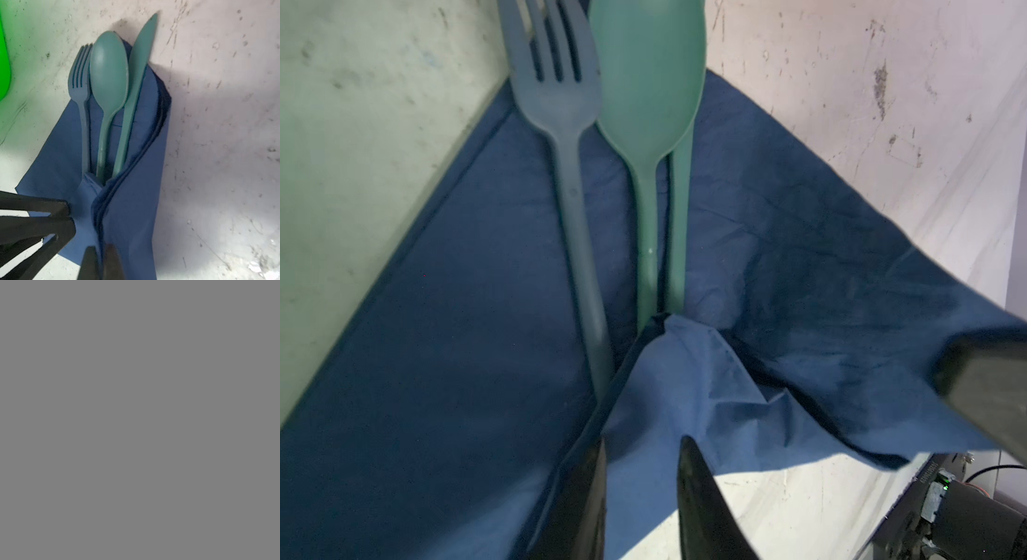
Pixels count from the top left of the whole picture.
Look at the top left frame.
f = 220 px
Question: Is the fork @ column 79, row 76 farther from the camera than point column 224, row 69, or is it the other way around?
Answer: It's the fork @ column 79, row 76.

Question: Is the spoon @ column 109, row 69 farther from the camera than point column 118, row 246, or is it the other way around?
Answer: It's the spoon @ column 109, row 69.

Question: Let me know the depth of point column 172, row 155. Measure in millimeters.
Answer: 154mm.

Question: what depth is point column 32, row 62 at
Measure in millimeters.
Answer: Point column 32, row 62 sits about 217mm away.

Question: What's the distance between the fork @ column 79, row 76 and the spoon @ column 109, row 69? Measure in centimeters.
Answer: Looks like 3.1cm.

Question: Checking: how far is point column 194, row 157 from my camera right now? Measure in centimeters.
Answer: Depth: 14.7cm.

